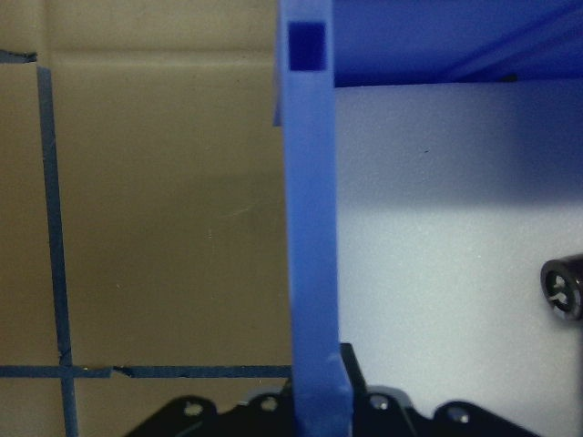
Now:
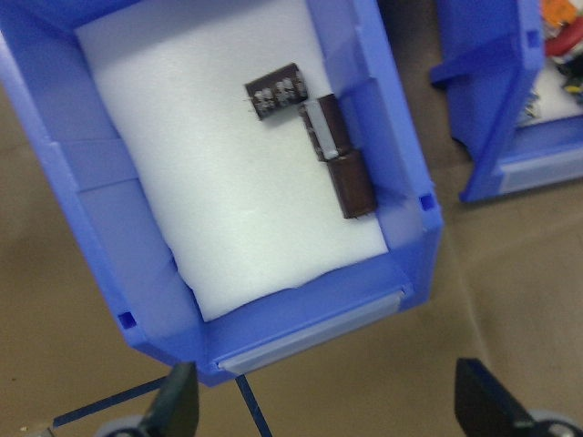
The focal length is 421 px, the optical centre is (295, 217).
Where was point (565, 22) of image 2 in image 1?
out of view
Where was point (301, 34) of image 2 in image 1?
out of view
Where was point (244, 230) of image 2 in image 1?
out of view
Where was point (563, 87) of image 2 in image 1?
out of view
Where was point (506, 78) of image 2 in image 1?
out of view
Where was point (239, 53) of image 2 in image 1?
out of view
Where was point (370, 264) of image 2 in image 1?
out of view
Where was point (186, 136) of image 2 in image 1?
out of view
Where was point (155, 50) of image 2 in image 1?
out of view
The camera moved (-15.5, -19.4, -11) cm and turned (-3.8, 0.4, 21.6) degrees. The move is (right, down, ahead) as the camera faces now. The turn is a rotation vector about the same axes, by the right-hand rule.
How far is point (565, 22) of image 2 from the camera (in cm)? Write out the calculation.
Same point in image 1: out of view, so can't triangulate
Estimated depth ~ 30.8 cm
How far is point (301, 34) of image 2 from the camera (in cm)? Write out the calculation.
Same point in image 1: out of view, so can't triangulate
Estimated depth ~ 33.3 cm
